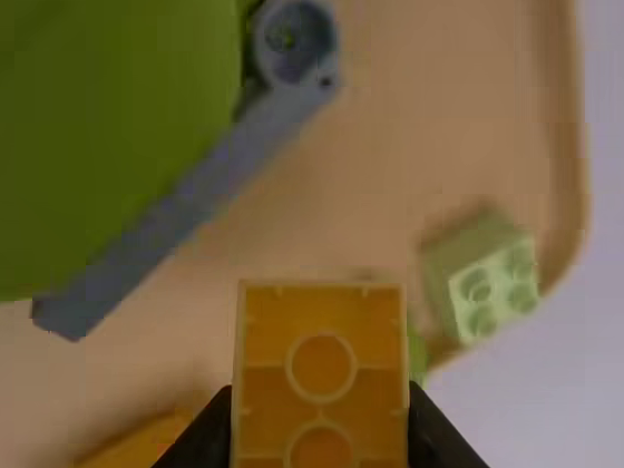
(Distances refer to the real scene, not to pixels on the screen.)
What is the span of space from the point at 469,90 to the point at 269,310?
91 mm

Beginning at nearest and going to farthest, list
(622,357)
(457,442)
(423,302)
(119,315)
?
(457,442) → (119,315) → (423,302) → (622,357)

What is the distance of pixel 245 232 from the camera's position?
0.125m

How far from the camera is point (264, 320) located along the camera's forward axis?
0.260ft

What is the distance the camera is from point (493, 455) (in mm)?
218

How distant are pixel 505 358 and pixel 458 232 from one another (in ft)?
0.256

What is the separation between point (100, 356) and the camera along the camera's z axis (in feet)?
0.415

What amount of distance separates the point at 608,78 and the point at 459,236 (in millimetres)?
72

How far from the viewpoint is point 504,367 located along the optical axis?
0.191 m

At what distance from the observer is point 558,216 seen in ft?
0.520

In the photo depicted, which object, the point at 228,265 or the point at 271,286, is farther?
the point at 228,265

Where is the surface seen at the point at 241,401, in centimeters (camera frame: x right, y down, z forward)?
(-1.3, 3.0, 7.7)

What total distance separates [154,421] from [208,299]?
0.165ft

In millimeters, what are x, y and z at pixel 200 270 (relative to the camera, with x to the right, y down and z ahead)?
(-32, 10, 125)

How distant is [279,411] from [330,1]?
94 mm

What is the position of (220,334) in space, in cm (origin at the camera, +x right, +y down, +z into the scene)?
(-2.9, 3.2, 13.6)

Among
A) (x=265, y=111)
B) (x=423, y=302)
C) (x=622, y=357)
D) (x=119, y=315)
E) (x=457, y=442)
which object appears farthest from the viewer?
(x=622, y=357)

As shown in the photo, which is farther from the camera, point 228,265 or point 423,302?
point 423,302

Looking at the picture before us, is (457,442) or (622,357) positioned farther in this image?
(622,357)

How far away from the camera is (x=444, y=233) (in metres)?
0.146

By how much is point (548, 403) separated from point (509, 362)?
4.9 centimetres

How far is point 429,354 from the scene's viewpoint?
0.529 feet

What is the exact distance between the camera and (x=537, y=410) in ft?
0.703
